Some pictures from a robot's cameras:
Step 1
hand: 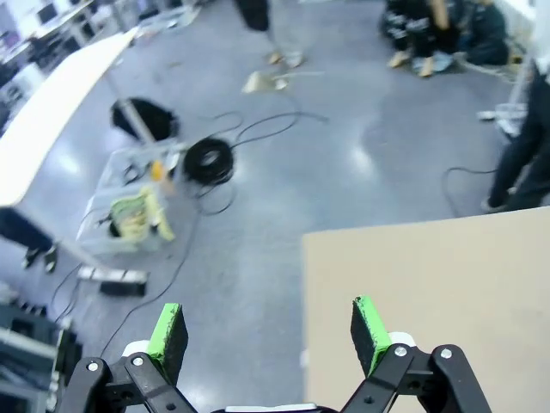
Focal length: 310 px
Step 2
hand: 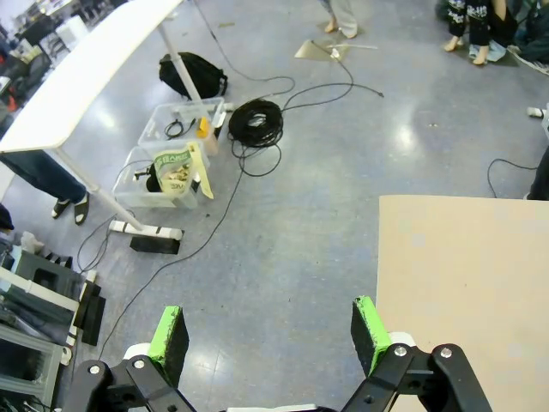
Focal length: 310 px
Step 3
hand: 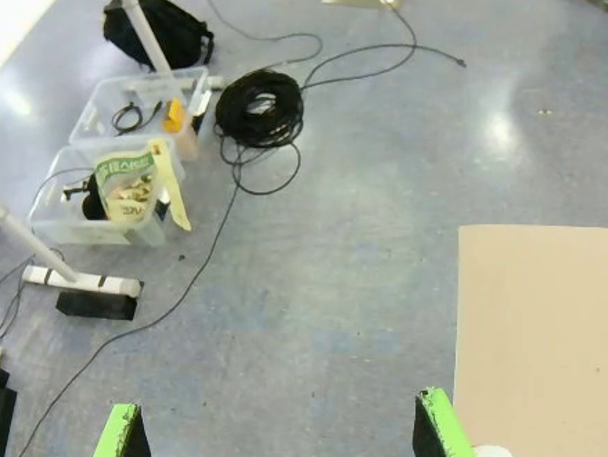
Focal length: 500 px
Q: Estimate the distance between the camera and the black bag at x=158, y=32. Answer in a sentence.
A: The black bag at x=158, y=32 lies at roughly 2.12 m from the camera.
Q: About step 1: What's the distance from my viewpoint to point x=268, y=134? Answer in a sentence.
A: Along the camera's viewing axis, point x=268, y=134 is 2.10 m out.
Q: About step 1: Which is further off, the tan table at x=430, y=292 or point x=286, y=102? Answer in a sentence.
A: Ranking the tan table at x=430, y=292 and point x=286, y=102 by depth, the farther comes out as point x=286, y=102.
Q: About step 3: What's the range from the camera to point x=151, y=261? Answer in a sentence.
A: By my estimate, point x=151, y=261 is 1.76 m from the camera.
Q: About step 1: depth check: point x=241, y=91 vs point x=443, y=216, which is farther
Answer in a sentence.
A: Between point x=241, y=91 and point x=443, y=216, the one lying at greater depth is point x=241, y=91.
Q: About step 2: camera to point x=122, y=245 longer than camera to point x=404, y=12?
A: nope
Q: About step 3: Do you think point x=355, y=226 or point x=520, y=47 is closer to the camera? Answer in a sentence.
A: Between point x=355, y=226 and point x=520, y=47, the one more in the foreground is point x=355, y=226.
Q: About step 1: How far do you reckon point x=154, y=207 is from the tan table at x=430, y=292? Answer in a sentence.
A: The tan table at x=430, y=292 lies at a distance from point x=154, y=207 of about 1.60 m.
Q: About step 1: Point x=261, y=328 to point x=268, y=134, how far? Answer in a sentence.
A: The real-world distance between point x=261, y=328 and point x=268, y=134 is approximately 1.29 m.
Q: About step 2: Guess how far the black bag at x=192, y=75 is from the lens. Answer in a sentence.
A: The camera sees the black bag at x=192, y=75 at a depth of 2.10 m.
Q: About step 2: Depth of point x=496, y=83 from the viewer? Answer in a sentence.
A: The scene depth at point x=496, y=83 is 1.70 m.
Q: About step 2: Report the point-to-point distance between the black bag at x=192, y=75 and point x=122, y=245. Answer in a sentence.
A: Measured in 3D, the distance from the black bag at x=192, y=75 to point x=122, y=245 is 1.30 m.
